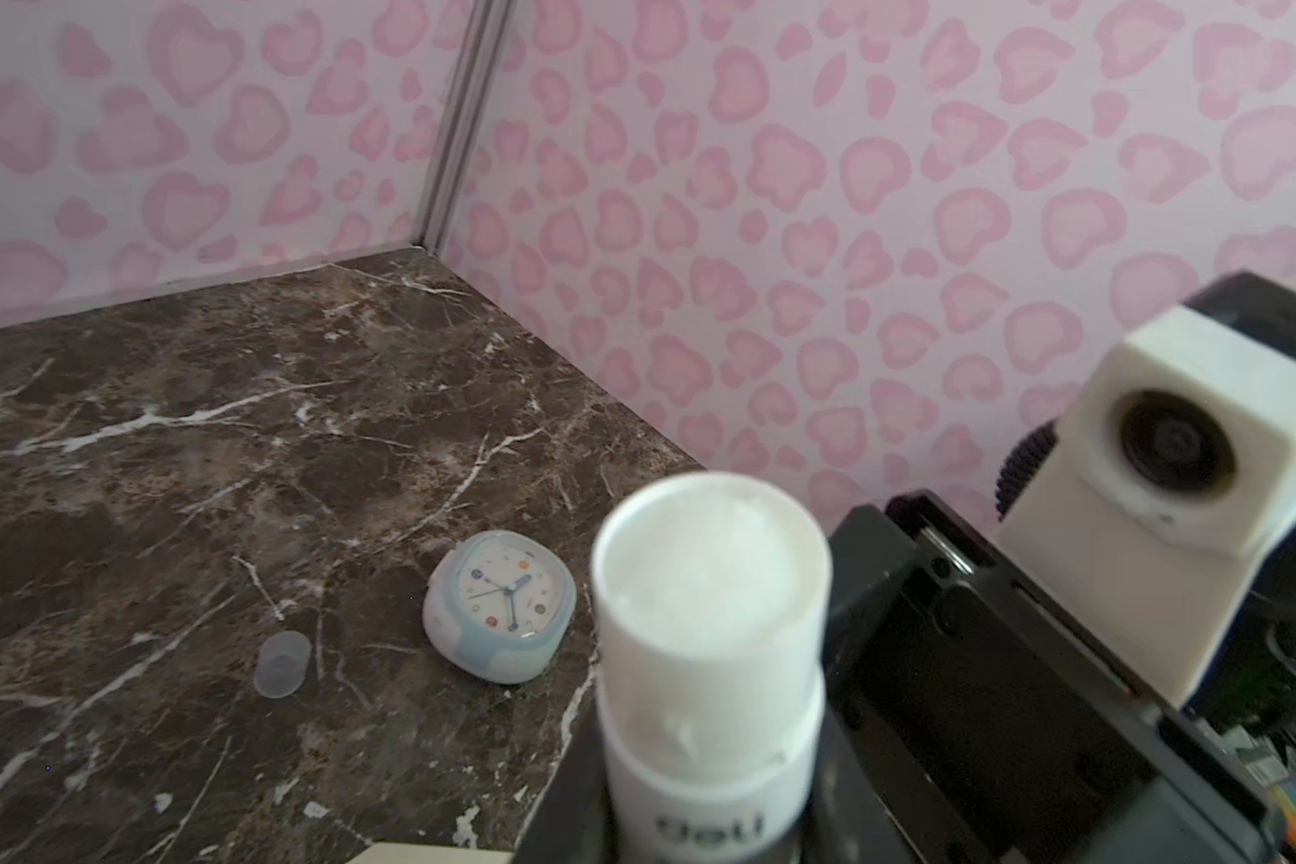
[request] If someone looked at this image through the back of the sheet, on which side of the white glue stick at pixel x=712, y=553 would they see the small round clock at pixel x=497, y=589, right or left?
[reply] Right.
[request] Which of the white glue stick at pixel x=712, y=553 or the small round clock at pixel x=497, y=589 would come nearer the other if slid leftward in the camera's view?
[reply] The white glue stick.
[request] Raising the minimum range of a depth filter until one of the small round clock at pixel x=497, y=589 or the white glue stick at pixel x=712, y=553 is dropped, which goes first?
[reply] The white glue stick.
